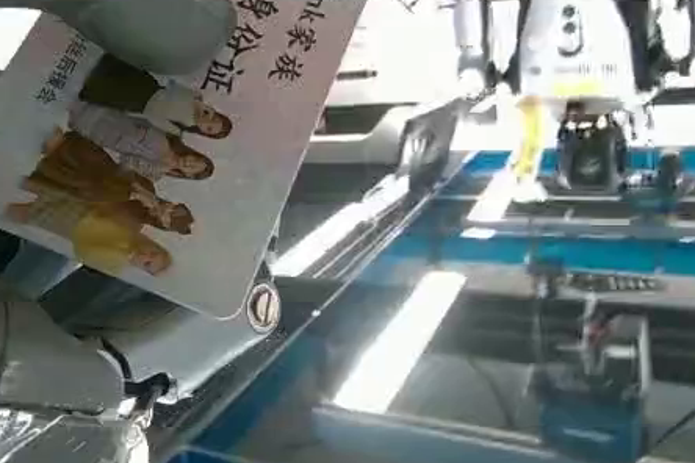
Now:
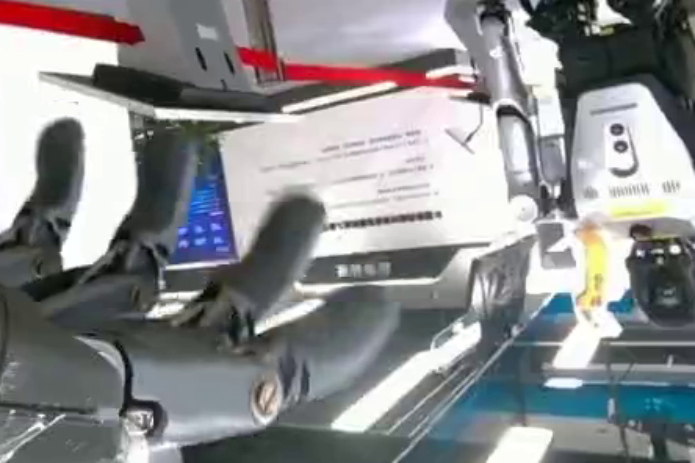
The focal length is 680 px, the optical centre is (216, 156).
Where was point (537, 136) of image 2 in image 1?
[491, 13]
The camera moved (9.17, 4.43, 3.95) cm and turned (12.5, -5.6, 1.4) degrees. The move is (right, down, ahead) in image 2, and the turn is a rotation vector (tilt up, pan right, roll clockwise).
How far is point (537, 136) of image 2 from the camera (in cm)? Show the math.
Same point in image 1: (491, 13)
Lens distortion: small
With the camera's turn undone = (491, 13) rotated by (-12.5, 5.6, -1.4) degrees = (563, 153)
Shift in x = 563 - 537 = 26 px
Pixels from centre = 563 - 216 = 347 px
Depth = (focal length · move right - pixels from centre · move ahead) / shift = (680 · 9.17 - 347 · 3.95) / 26 = (6235.6 - 1370.65) / 26 = 4864.95 / 26 = 187.1 cm
